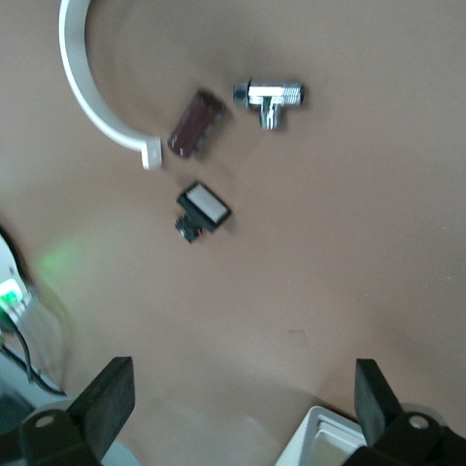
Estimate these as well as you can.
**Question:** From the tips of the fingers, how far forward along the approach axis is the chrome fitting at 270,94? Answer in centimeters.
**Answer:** Roughly 16.2 cm ahead of the tips.

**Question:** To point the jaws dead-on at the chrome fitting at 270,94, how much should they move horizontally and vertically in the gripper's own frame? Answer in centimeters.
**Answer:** Shift 1.2 cm right and 16.7 cm up.

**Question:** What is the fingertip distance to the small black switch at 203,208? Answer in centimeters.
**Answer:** Distance is 23.7 cm.

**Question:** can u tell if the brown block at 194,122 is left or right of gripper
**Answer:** I'd say left.

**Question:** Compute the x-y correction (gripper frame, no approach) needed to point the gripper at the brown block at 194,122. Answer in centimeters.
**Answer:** The gripper should go 5.7 cm left and 15.0 cm up.

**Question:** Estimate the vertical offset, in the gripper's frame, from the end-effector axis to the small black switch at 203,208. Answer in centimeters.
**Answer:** Move the gripper 7.2 cm up.

